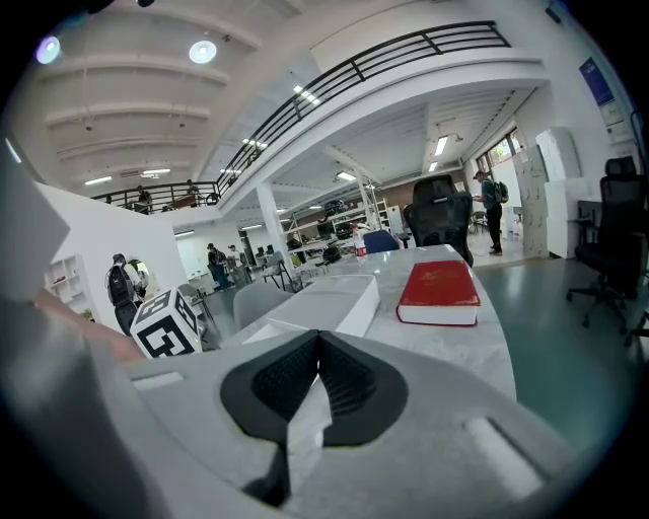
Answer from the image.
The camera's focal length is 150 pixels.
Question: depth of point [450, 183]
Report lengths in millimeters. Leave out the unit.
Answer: 810

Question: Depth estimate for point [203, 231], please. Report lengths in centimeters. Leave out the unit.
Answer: 422

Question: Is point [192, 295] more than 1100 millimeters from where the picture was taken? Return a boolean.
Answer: True

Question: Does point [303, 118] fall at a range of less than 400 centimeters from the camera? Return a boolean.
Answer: True

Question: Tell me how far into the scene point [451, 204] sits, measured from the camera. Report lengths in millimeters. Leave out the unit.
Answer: 821

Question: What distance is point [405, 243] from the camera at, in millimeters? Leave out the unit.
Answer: 1328

